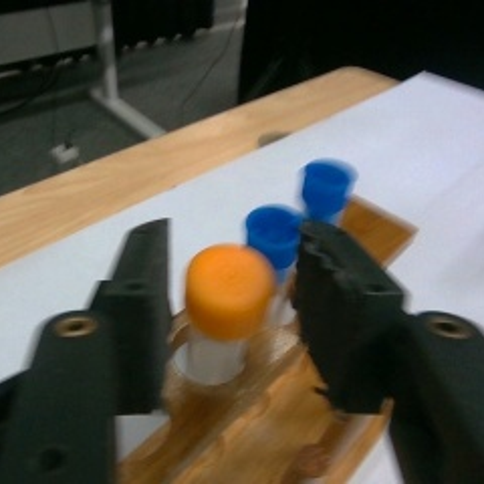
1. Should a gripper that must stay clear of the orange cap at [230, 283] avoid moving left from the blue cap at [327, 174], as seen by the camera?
yes
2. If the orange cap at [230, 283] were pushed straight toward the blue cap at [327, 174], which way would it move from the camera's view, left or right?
right
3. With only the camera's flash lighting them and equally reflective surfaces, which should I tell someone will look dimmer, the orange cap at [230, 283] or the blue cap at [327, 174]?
the blue cap
